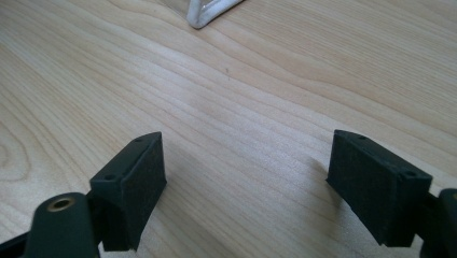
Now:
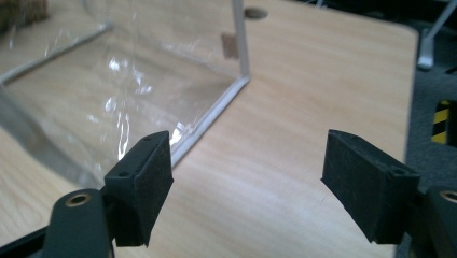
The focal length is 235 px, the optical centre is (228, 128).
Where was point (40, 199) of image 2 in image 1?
[14, 128]
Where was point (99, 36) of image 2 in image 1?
out of view
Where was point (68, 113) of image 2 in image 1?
[60, 12]
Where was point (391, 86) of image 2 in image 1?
out of view
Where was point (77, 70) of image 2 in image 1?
out of view
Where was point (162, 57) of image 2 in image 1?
out of view
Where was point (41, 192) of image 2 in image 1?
[16, 119]
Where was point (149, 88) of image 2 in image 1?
out of view
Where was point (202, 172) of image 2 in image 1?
[264, 105]
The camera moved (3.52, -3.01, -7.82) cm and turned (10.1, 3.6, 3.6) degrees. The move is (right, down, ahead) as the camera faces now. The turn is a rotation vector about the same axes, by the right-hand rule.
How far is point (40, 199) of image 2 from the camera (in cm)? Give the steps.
In image 1: (14, 128)
Lens distortion: small
Without the rotation = (14, 128) rotated by (-10.1, -3.6, -3.6) degrees = (-18, 186)
Parallax in x = -18 - 40 = -58 px
Pixels from centre = -18 - 228 = -246 px
Depth = (focal length * move right - pixels from centre * move ahead) / parallax = (235 * 3.52 - (-246) * (-7.82)) / (-58) = (827.2 - 1923.72) / (-58) = -1096.52 / (-58) = 18.9 cm
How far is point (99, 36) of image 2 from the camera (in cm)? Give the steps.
In image 1: out of view, so can't triangulate
Estimated depth ≈ 34.9 cm
